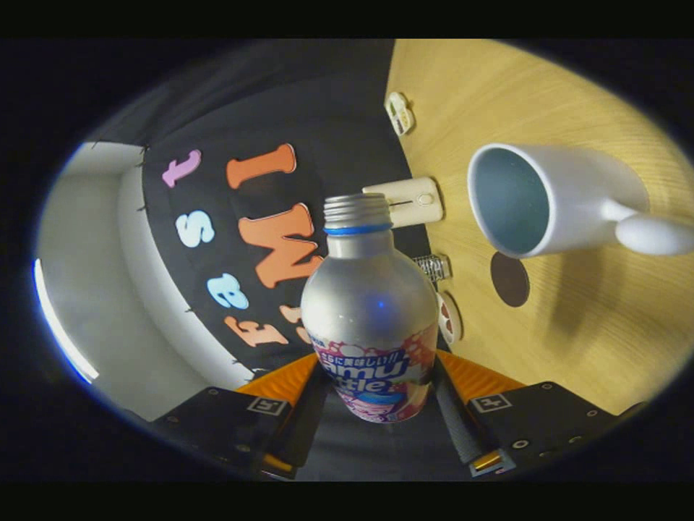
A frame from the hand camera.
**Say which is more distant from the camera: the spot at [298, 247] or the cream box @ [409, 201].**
spot at [298, 247]

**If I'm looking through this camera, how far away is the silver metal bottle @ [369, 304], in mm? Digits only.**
86

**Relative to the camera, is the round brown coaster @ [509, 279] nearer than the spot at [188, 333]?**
Yes

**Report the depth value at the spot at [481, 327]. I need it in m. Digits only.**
0.355

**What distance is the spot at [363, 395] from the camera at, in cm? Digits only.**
9.8

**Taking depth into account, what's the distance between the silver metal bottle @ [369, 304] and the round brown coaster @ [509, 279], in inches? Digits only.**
9.5

